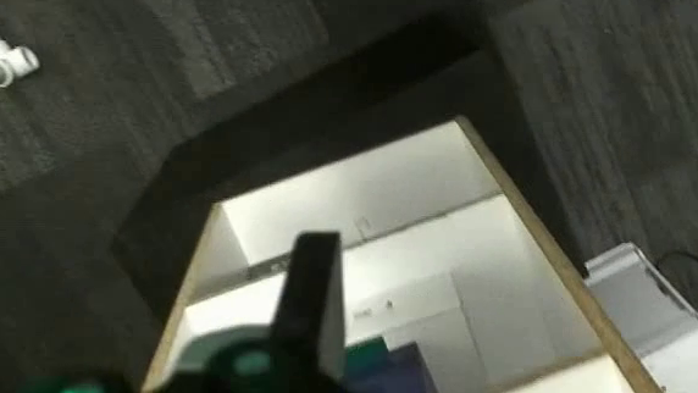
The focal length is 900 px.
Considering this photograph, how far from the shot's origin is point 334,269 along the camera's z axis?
5.56 inches

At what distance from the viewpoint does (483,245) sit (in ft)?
2.298

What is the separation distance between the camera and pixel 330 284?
0.136 m

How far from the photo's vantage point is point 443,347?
67.9 centimetres

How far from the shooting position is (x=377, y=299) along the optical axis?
71.2 cm

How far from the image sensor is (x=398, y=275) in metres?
0.709

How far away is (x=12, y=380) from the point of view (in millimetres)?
1510

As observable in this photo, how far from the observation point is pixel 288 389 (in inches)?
4.20
